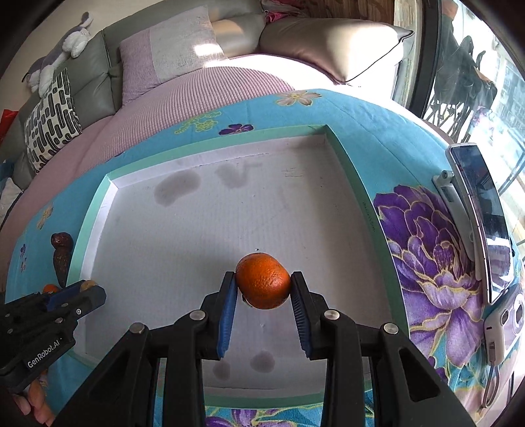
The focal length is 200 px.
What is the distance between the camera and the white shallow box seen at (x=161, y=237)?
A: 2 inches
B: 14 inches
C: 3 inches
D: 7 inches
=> D
